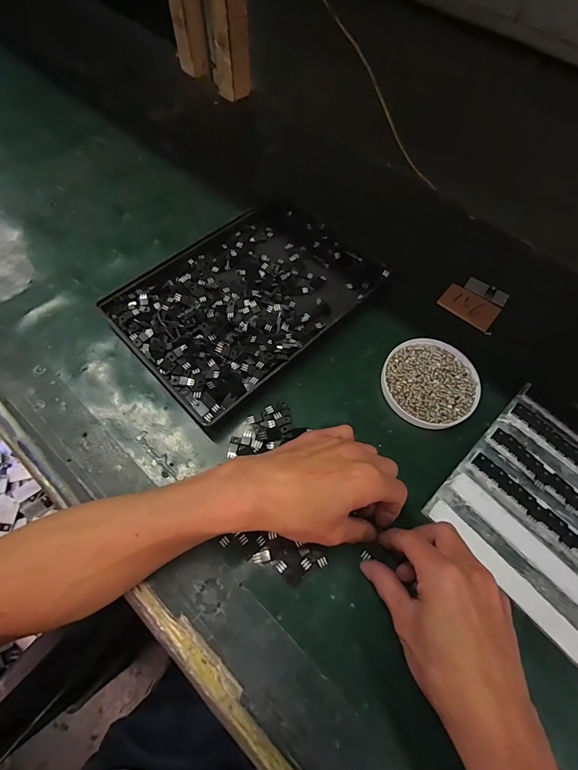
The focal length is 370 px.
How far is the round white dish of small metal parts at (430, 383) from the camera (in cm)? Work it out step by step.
Endpoints: (380, 385), (481, 385)
Real size ≈ 10.6 cm
Size in the image = 481 − 380 = 101 px
Distance from the camera = focal length × real size / size in the image = 370 × 10.6 / 101 = 38.8 cm
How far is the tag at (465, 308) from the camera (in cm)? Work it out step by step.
Endpoints: (445, 291), (494, 321)
Real size ≈ 7.0 cm
Size in the image = √((494 − 445)² + (321 − 291)²) = 57 px
Distance from the camera = focal length × real size / size in the image = 370 × 7.0 / 57 = 45.4 cm
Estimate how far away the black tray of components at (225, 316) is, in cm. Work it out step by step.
Endpoints: (149, 372), (324, 224)
Real size ≈ 26.5 cm
Size in the image = √((324 − 149)² + (372 − 224)²) = 229 px
Distance from the camera = focal length × real size / size in the image = 370 × 26.5 / 229 = 42.8 cm
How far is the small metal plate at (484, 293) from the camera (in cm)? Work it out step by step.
Endpoints: (467, 280), (506, 302)
Real size ≈ 5.6 cm
Size in the image = √((506 − 467)² + (302 − 280)²) = 45 px
Distance from the camera = focal length × real size / size in the image = 370 × 5.6 / 45 = 46.0 cm
